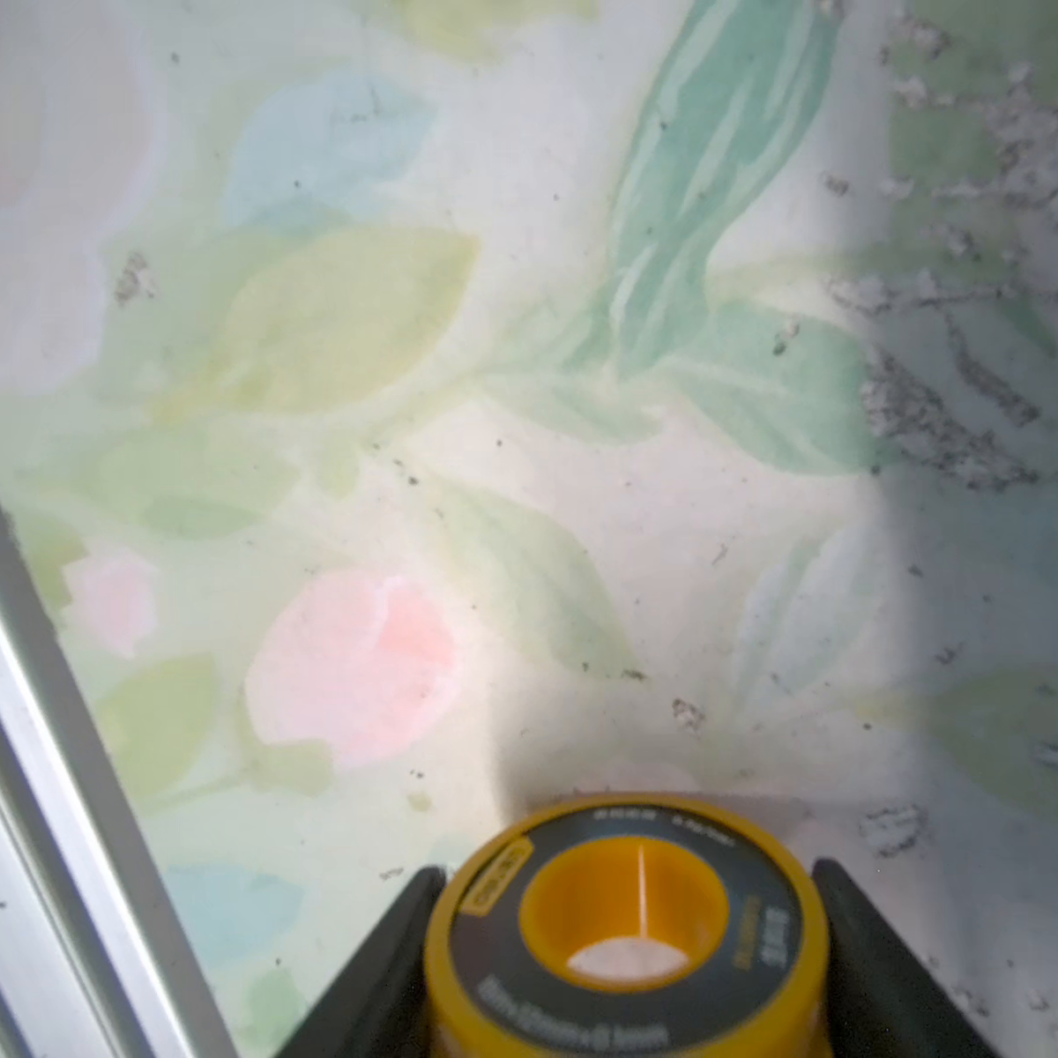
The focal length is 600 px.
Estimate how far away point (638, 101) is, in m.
0.089
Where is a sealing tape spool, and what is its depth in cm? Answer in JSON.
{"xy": [619, 865], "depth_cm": 9.3}
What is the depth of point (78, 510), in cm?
10.9
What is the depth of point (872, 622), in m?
0.100
